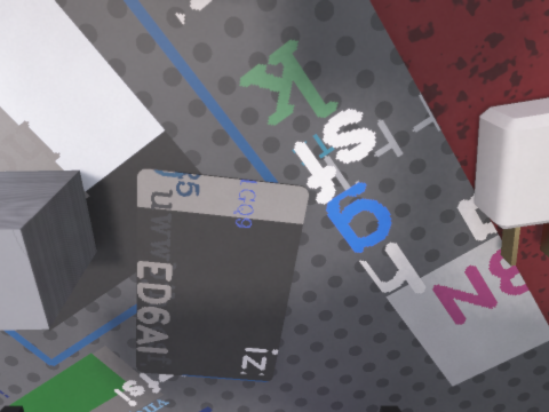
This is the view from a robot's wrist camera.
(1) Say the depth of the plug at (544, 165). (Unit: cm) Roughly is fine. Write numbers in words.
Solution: twelve centimetres
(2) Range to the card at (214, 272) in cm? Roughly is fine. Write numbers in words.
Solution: fifteen centimetres
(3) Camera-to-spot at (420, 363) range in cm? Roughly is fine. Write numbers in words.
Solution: seventeen centimetres
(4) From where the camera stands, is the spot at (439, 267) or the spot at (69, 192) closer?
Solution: the spot at (69, 192)
